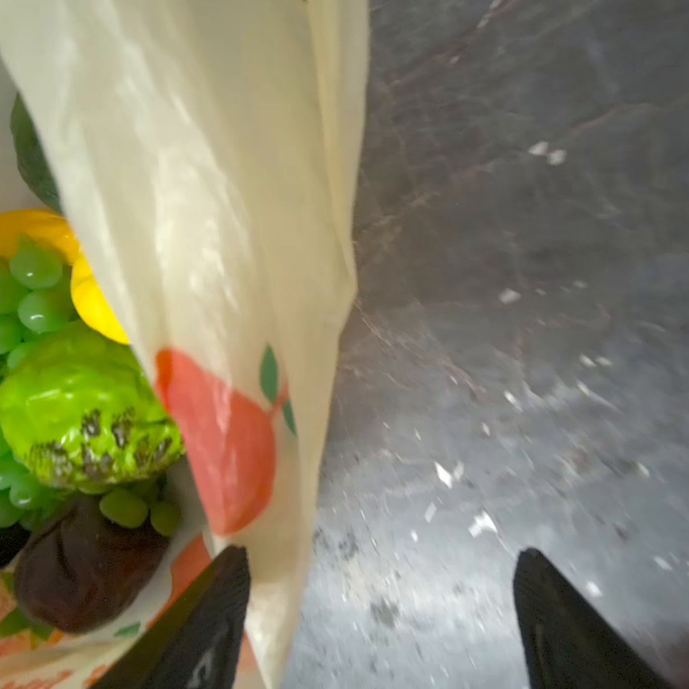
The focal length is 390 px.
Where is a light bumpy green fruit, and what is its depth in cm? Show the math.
Pixel: (86, 424)
Opposite edges: (37, 344), (121, 482)
Size in the image = √((121 − 37)² + (482 − 344)²) = 162 px
True size ≈ 6.1 cm
Distance from the camera = focal length × true size / size in the image = 390 × 6.1 / 162 = 14.7 cm
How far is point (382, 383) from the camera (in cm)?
17.3
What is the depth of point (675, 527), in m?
0.143
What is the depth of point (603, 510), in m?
0.150
